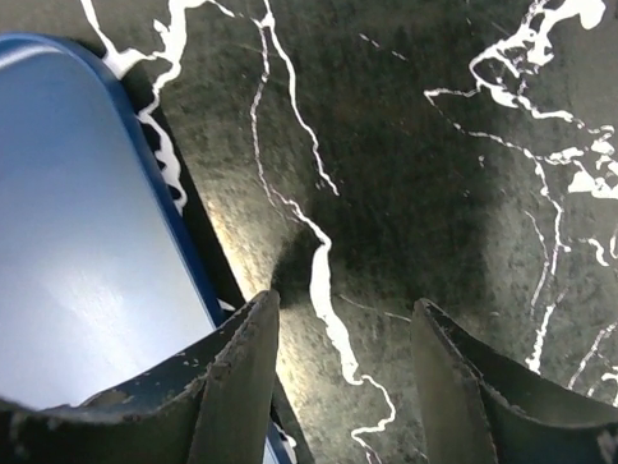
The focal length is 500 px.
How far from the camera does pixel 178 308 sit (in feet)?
0.52

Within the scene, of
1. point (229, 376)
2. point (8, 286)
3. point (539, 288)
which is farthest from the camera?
point (8, 286)

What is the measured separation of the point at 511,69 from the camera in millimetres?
126

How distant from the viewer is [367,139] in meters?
0.14

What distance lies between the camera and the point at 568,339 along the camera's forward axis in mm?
147

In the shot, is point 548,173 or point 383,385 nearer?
point 548,173

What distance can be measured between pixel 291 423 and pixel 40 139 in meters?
0.12

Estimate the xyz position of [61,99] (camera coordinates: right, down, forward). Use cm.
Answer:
(-6.8, -3.7, 14.3)

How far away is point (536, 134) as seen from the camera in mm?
130

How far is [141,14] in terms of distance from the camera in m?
0.13

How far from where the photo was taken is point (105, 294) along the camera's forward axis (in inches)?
6.34

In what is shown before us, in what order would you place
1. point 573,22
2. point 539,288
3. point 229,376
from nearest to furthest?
point 229,376 → point 573,22 → point 539,288

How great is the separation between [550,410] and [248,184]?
101mm

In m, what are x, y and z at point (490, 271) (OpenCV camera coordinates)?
(0.054, 0.012, 0.144)

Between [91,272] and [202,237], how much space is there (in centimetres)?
3.8

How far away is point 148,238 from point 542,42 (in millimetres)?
122

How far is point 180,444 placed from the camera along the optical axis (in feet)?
0.23

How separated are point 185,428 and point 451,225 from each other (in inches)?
3.74

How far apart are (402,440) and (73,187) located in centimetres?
13.1

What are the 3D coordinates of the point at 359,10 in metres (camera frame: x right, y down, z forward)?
(0.013, -0.056, 0.127)

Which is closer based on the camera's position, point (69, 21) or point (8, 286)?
point (69, 21)

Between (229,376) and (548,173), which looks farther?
(548,173)

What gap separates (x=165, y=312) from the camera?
0.16 meters
